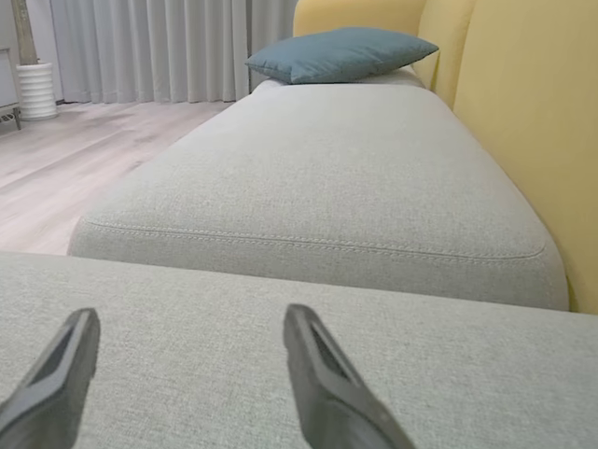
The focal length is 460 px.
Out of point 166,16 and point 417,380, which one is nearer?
point 417,380

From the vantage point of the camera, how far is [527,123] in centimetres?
75.8

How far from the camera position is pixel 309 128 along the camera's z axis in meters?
0.837

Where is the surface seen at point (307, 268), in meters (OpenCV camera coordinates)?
(0.008, 0.045, 0.486)

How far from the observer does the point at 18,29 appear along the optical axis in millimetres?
2973

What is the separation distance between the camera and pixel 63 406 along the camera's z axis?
0.227ft

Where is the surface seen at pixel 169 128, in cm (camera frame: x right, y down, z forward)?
(-77.5, -58.5, 276.9)

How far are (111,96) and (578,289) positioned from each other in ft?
12.843

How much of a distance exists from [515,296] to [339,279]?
0.160 meters

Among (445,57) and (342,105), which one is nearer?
(342,105)

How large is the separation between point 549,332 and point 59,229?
1.341 m

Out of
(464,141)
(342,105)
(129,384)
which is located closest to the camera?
(129,384)

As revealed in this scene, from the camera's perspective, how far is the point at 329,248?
48.9 cm

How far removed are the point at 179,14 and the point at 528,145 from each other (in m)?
3.342

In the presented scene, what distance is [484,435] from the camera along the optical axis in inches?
7.68

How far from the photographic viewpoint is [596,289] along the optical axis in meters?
0.495

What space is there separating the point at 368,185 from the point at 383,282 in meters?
0.134

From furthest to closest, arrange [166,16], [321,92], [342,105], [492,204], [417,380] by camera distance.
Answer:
[166,16] → [321,92] → [342,105] → [492,204] → [417,380]

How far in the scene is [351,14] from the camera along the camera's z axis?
103.16 inches

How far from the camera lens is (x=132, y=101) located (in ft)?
12.381

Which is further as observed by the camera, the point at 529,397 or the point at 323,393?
the point at 529,397

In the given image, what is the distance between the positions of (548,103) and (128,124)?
2.600m

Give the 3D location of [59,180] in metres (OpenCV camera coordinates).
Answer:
(-0.977, -0.195, 1.773)
